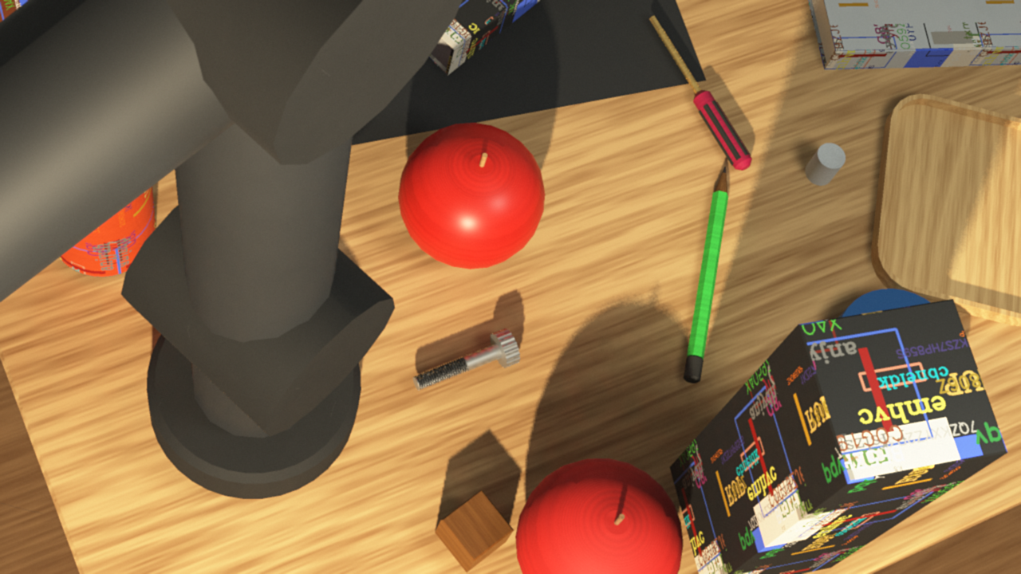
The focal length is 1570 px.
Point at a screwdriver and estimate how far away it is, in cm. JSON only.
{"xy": [711, 112], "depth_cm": 88.8}
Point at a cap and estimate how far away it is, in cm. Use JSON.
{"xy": [825, 164], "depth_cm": 87.5}
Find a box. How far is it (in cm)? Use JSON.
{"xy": [837, 442], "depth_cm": 61.2}
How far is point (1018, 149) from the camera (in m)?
0.924
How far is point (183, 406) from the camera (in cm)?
74.5
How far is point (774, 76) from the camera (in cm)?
91.9
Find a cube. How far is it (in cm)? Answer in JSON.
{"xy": [474, 531], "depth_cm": 75.5}
